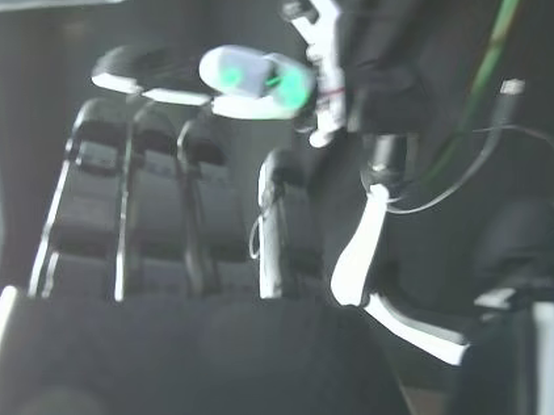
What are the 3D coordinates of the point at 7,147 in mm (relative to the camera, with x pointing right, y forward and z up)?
(-386, 659, 84)

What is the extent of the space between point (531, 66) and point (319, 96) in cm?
59.4

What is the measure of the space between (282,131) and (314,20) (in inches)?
13.05

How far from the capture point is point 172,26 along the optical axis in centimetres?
71.4

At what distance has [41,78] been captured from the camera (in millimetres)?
680

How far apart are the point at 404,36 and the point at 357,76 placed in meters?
0.373

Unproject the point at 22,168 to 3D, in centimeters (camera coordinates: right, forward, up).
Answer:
(-38.2, 68.9, 5.7)

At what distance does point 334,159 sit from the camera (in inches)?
31.84

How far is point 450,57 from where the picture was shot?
0.767m

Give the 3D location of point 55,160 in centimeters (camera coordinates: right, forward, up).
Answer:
(-34.5, 71.6, 7.1)

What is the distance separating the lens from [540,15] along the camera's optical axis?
0.782 m

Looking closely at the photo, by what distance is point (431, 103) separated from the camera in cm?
46.7

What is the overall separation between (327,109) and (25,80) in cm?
47.9

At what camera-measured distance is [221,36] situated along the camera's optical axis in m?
0.732

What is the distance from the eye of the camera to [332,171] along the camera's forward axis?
2.684ft

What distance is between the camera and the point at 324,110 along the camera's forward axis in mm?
438

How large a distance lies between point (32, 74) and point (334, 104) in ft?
1.579
